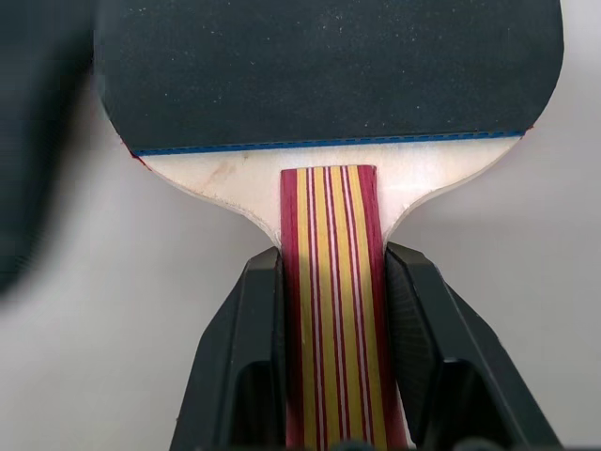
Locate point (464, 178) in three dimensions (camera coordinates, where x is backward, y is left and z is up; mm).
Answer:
(-99, -46, 13)

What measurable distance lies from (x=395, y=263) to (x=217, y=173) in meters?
0.05

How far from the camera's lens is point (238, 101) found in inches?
4.06

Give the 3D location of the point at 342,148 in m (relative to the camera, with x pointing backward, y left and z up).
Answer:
(-0.101, -0.013, 0.021)

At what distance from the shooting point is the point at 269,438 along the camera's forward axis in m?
0.06

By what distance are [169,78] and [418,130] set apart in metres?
0.07

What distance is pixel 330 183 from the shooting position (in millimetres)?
95

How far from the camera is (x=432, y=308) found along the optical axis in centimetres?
6.5

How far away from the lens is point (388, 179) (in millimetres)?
98

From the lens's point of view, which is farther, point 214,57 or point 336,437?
point 214,57

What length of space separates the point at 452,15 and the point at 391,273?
0.08m

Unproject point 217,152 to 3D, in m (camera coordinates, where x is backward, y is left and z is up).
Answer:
(-0.103, 0.021, 0.020)

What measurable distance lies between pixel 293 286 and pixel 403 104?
0.06 meters

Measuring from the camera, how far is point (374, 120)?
3.96 inches

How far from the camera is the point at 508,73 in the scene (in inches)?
4.00

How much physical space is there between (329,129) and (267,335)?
60mm

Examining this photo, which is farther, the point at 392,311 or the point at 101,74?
the point at 101,74

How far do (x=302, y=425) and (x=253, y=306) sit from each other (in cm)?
2.8

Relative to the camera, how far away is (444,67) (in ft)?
0.34

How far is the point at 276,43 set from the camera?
0.10 m
